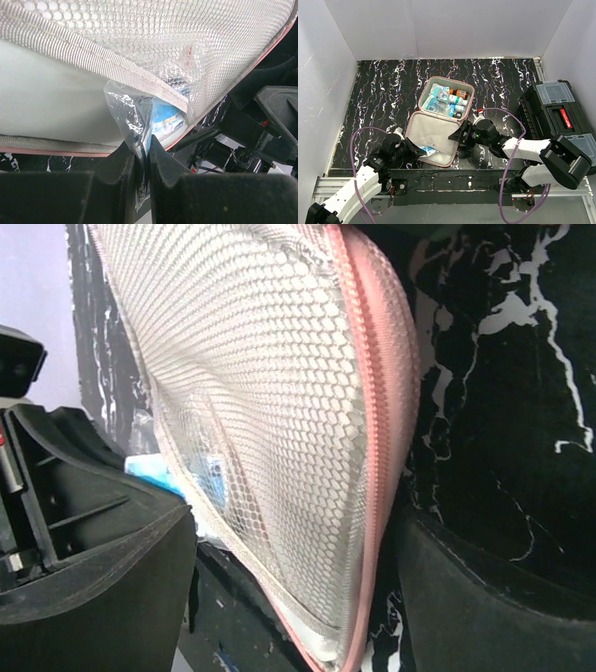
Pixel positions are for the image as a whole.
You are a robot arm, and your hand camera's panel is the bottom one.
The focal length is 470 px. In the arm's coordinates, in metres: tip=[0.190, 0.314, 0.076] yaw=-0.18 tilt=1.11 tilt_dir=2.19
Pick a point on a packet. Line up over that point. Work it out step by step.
Packet: at (203, 477)
Spot straight below the gripper: (299, 505)
Error right in the image ≈ -0.092 m
Error up in the image ≈ -0.010 m, after correcting for the viewing angle (in raw pixels, the point is above the landing spot)
Image right, in the arm's axes = (cos(yaw), sin(yaw)) = (cos(-0.18), sin(-0.18)) = (0.984, -0.179)
Image up, in the arm's axes = (-sin(yaw), cos(yaw)) = (0.179, 0.984)
Move = error right * image right + error up * image up = -0.092 * (0.984, -0.179) + (-0.010) * (0.179, 0.984) = (-0.092, 0.007) m
New position = tip + move = (0.190, 0.314) + (-0.092, 0.007) = (0.098, 0.321) m
Distance to move = sqrt((-0.092)^2 + 0.007^2) = 0.092 m
Lined up before the move (within 0.02 m)? 0.092 >= 0.02, so no
